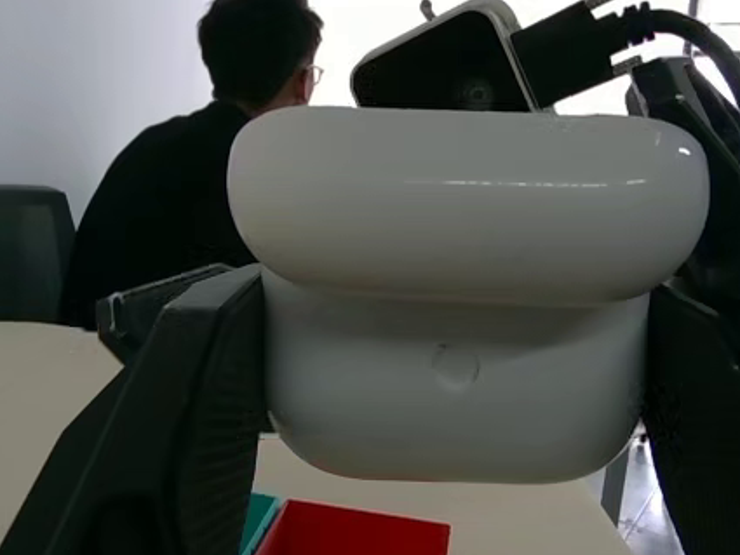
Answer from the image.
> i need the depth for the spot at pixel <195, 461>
I'd say 6.6 cm.
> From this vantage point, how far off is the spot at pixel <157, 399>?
Looks like 6.7 cm.
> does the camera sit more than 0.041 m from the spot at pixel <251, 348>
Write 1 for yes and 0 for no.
1
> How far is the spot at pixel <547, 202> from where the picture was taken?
Its depth is about 7.1 cm.
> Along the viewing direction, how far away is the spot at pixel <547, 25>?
The depth is 18.2 cm.
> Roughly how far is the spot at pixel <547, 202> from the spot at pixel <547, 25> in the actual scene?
Looks like 13.0 cm.
